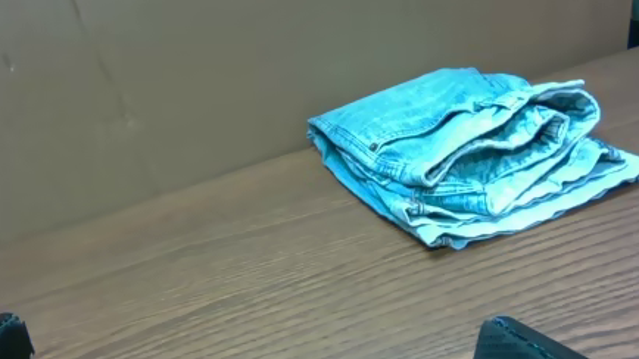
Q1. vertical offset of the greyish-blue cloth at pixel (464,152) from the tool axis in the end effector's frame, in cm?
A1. Down by 8.6 cm

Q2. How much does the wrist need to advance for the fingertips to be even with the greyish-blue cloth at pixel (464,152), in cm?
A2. About 30.2 cm

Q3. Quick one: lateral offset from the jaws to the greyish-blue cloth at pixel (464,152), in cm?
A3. Right by 17.8 cm

